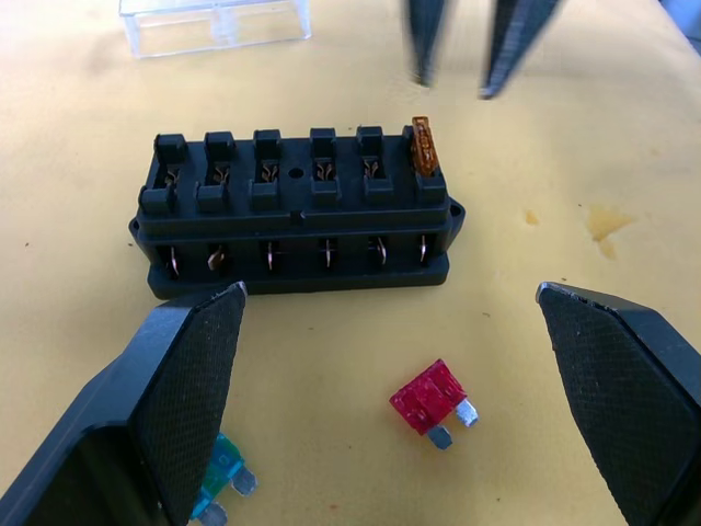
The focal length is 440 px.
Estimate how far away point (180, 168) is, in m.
0.144
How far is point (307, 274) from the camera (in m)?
0.141
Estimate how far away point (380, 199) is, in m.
0.130
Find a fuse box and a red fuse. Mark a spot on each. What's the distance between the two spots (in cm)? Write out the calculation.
Fuse box: pixel (297, 215), depth: about 13.2 cm
Red fuse: pixel (434, 397), depth: about 12.0 cm
Offset in the image plane: about 6.5 cm
Depth offset = 13.2 - 12.0 = 1.2 cm
Distance = sqrt(offset in the image plane^2 + depth offset^2) = sqrt(6.5^2 + 1.2^2) = 6.6 cm
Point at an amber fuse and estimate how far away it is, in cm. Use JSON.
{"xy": [425, 147], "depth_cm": 13.6}
